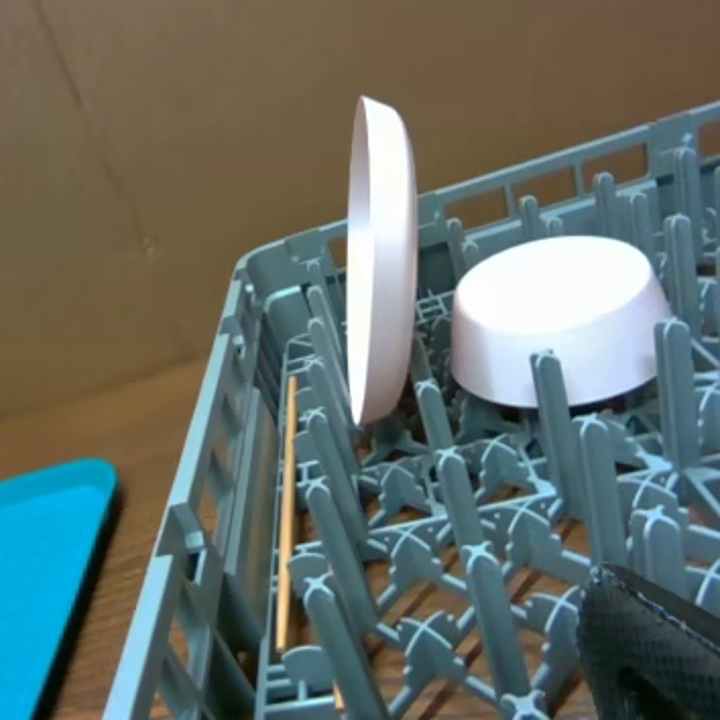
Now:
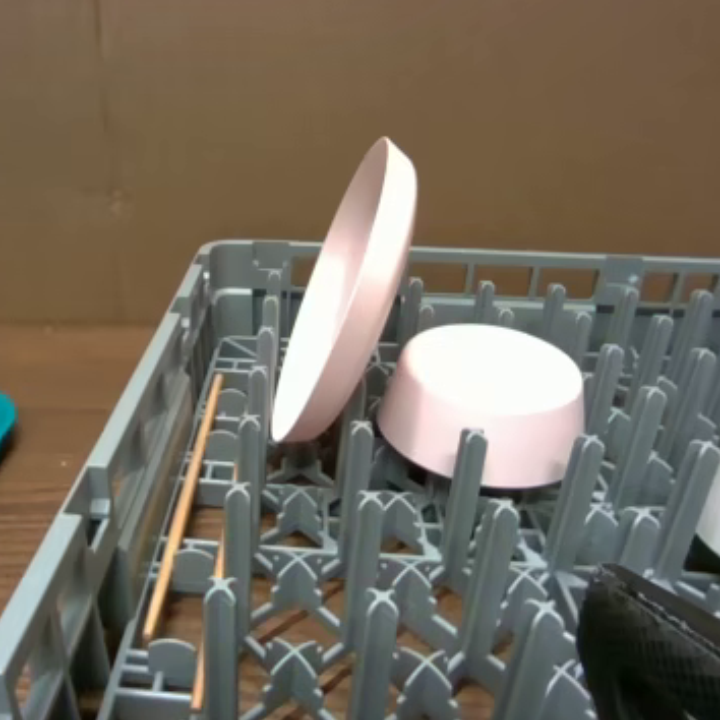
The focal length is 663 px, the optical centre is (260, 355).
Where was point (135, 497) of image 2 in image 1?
[230, 520]
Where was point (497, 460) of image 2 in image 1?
[580, 375]
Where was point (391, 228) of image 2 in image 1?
[390, 182]
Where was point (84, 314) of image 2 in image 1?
[155, 361]
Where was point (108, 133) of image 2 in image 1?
[119, 187]
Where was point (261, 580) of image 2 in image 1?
[380, 565]
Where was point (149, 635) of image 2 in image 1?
[282, 648]
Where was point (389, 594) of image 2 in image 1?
[485, 547]
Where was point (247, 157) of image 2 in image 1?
[252, 162]
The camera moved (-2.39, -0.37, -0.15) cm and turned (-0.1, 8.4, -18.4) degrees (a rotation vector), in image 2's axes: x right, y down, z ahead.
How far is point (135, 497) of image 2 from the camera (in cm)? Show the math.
In image 1: (230, 520)
Lens distortion: small
Without the rotation = (230, 520) rotated by (0.1, -8.4, 18.4) degrees = (81, 489)
Parallax in x = 81 - 135 = -54 px
Pixels from centre = 81 - 260 = -179 px
Depth = (focal length * move right - pixels from centre * move ahead) / parallax = (663 * (-2.39) - (-179) * (-0.15)) / (-54) = (-1584.57 - 26.85) / (-54) = -1611.42 / (-54) = 29.8 cm
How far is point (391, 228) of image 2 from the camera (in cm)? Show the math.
In image 1: (390, 182)
Lens distortion: small
Without the rotation = (390, 182) rotated by (0.1, -8.4, 18.4) degrees = (340, 218)
Parallax in x = 340 - 391 = -51 px
Pixels from centre = 340 - 260 = 80 px
Depth = (focal length * move right - pixels from centre * move ahead) / parallax = (663 * (-2.39) - 80 * (-0.15)) / (-51) = (-1584.57 - (-12)) / (-51) = -1572.57 / (-51) = 30.8 cm
